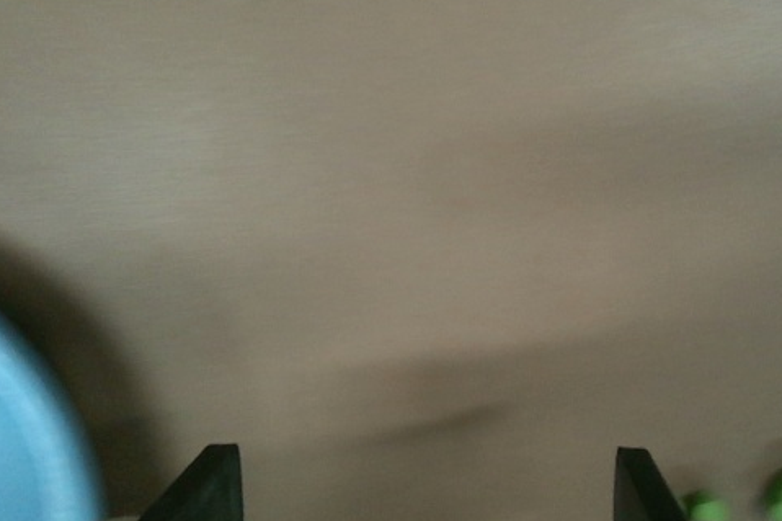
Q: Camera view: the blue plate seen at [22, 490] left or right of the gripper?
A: Left.
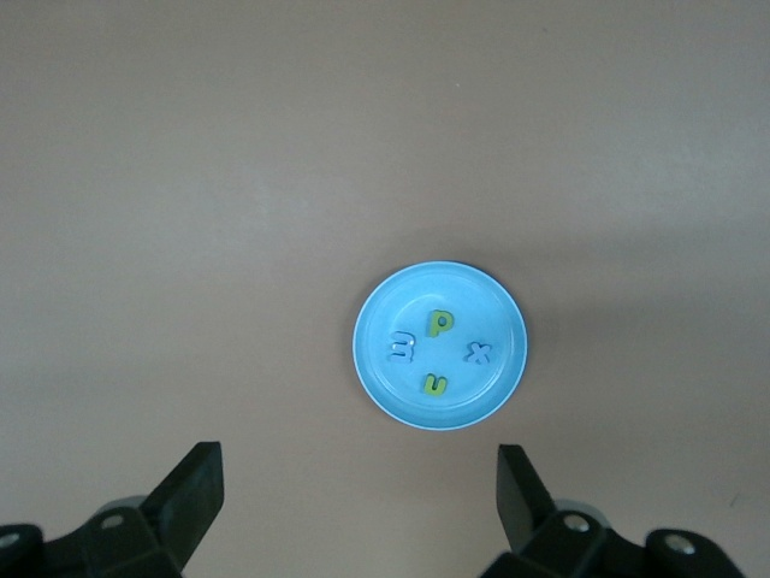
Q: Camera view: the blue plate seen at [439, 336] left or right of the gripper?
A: Right.
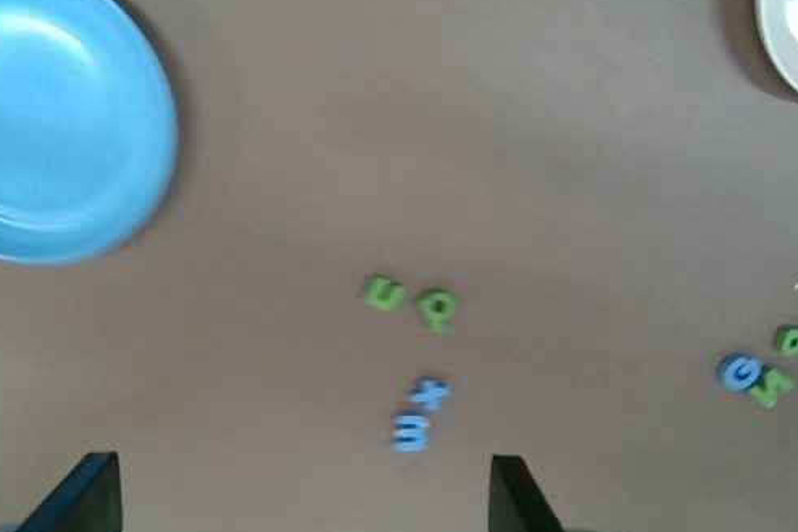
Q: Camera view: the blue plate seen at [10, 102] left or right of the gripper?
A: Left.
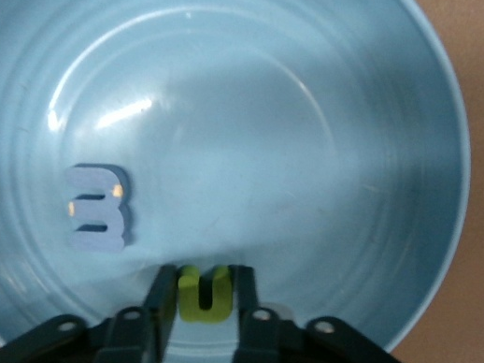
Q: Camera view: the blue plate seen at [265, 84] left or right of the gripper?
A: Right.
